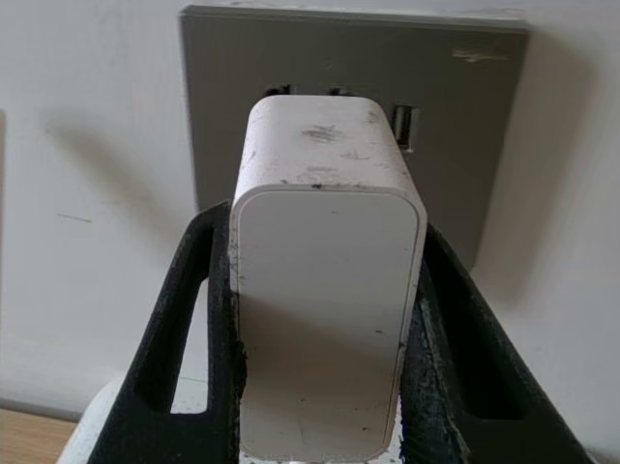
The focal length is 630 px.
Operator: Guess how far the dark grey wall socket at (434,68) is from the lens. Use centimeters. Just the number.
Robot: 14.7
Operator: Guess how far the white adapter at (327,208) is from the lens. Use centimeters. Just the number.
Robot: 9.3
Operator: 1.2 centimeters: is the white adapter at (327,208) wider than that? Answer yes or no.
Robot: yes
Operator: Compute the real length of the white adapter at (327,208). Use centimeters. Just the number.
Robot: 7.1
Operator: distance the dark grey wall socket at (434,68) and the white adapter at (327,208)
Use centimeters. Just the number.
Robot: 7.2
